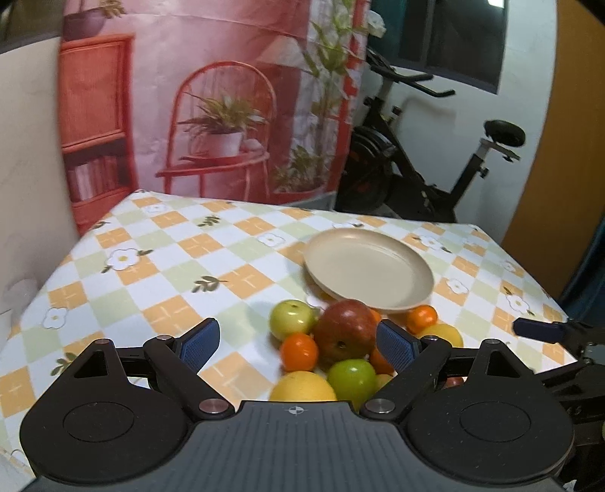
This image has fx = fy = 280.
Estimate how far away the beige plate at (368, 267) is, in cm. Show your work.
Physical size: about 19.6 cm
Edges: (305, 249), (433, 288)
Size in the image = sqrt((433 - 305)^2 + (288 - 249)^2) = 134 px
Distance from the camera = focal length * physical size / size in the image = 280 * 19.6 / 134 = 41.0 cm
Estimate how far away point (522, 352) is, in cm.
29.9
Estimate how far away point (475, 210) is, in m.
1.348
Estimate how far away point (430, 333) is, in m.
0.266
